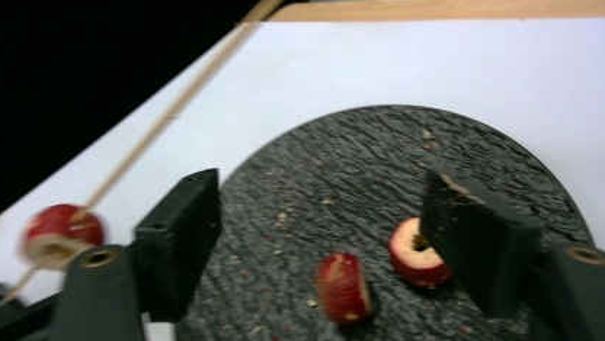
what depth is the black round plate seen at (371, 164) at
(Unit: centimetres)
20.8 centimetres from the camera.
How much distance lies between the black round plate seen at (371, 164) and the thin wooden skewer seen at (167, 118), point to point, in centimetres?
Straight line: 30.1 centimetres.
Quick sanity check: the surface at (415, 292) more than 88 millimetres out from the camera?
Yes.
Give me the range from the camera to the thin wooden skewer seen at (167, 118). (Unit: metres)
0.405 metres, roughly.
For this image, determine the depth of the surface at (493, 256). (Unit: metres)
Somewhere near 0.070 metres.
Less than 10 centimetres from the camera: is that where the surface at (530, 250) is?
Yes.
